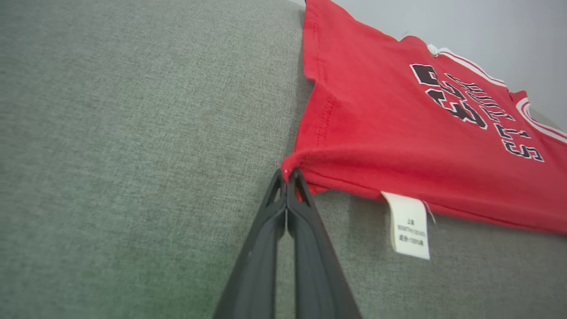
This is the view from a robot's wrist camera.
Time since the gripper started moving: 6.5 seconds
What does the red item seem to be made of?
Fabric
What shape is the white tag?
Roughly rectangular
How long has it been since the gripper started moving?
It has been 6.5 seconds since the gripper started moving.
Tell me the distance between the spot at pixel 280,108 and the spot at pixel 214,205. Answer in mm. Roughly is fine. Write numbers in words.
Eighty-one millimetres.
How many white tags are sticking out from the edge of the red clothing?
One
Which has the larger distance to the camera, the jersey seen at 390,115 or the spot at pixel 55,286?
The jersey seen at 390,115.
